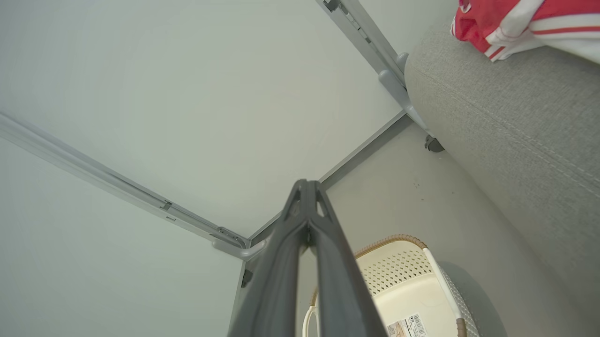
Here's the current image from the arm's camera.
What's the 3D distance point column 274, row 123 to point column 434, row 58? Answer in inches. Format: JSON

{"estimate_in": 21.6}

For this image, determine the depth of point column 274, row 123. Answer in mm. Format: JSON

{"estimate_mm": 820}

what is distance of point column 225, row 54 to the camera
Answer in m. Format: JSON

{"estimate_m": 0.695}

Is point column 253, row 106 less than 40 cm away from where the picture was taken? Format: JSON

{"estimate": false}

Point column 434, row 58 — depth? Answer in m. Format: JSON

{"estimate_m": 0.364}

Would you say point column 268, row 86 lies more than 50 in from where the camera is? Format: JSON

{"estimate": false}

